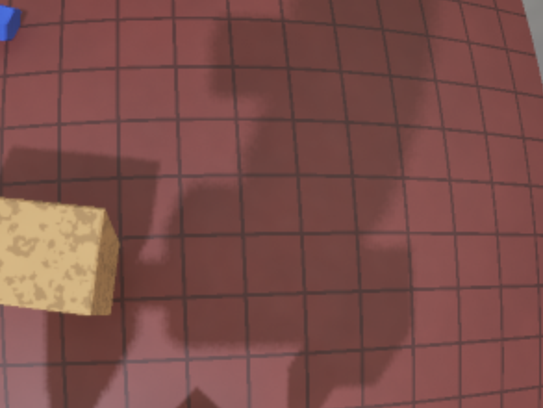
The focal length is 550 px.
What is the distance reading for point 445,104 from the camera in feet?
0.899

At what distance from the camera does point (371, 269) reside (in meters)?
0.248

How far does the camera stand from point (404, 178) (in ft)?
0.854

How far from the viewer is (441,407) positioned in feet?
0.798

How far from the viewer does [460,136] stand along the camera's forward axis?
272 mm

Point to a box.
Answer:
(4, 251)

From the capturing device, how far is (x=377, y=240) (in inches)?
9.88

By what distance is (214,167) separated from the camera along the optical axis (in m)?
0.241

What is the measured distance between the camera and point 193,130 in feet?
0.794
